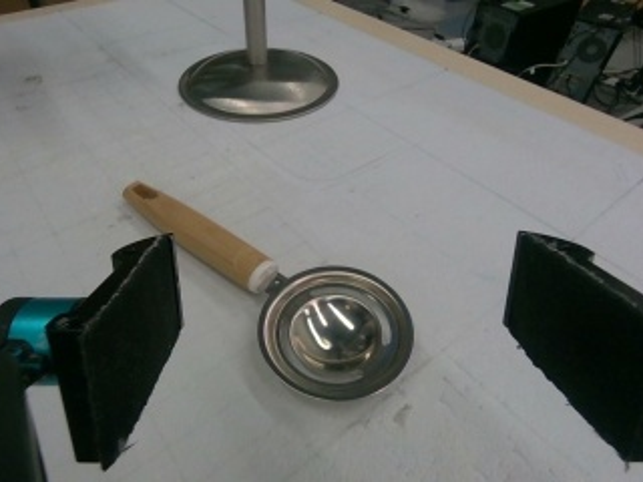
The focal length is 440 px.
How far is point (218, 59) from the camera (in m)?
0.427
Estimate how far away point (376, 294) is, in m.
0.220
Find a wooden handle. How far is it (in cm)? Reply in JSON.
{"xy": [240, 262], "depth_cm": 22.2}
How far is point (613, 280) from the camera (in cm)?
7.5
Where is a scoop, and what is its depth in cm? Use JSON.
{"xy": [334, 318], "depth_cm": 21.3}
